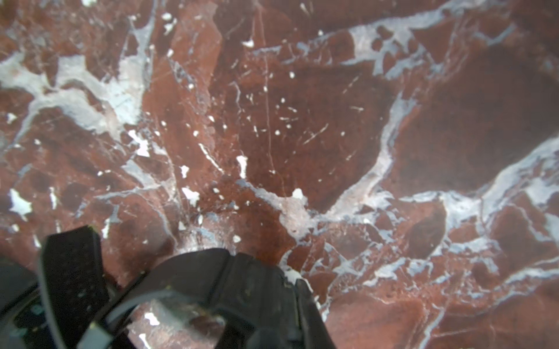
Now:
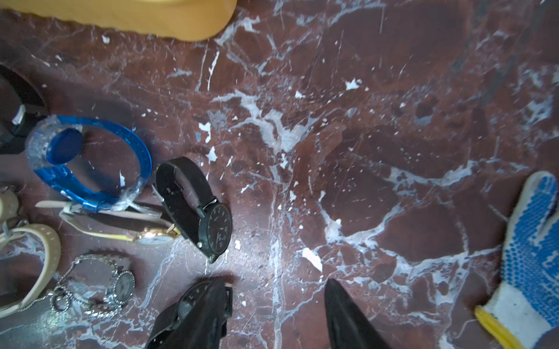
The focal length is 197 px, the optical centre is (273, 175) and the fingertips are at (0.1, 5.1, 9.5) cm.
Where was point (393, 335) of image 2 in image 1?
[491, 327]
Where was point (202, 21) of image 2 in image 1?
out of view
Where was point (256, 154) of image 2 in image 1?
[86, 159]
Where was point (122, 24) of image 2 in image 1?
out of view
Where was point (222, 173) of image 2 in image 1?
[56, 224]
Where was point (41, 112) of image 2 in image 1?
out of view
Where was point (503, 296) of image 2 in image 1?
out of view
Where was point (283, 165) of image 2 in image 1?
[143, 151]
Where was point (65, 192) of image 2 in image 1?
out of view
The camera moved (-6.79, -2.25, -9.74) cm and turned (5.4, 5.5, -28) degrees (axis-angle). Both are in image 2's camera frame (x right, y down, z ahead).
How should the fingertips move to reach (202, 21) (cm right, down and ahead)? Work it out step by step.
In image 1: out of view, so can't triangulate
Depth by eye ~ 14.2 cm
Right of the camera ~ -5.1 cm
Down from the camera ~ -10.4 cm
Offset = (right, down, depth) - fingertips = (-5.1, -10.4, 14.2) - (0.1, 5.1, 9.5) = (-5.2, -15.5, 4.7) cm
If I closed now, would that point be between the fingertips? no
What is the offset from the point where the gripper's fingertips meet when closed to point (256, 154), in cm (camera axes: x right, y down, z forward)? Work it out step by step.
In image 1: (86, 159)
Lens distortion: small
With the camera's turn undone = (86, 159) rotated by (-5.4, -5.5, 28) degrees = (81, 80)
Parallax in x = 81 - 256 = -175 px
Pixels from centre = 81 - 273 = -192 px
Depth = (focal length * move right - pixels from centre * move ahead) / parallax = (197 * (-6.79) - (-192) * (-9.74)) / (-175) = (-1337.63 - 1870.08) / (-175) = -3207.71 / (-175) = 18.3 cm
Right of the camera = (x - centre x) * depth / focal length = (256 - 273) * 18.3 / 197 = -1.6 cm
Down from the camera = (y - centre y) * depth / focal length = (154 - 175) * 18.3 / 197 = -2.0 cm
Offset = (right, down, depth) - fingertips = (-1.6, -2.0, 18.3) - (0.1, 5.1, 9.5) = (-1.7, -7.1, 8.8) cm
If I closed now, would that point be between the fingertips? no
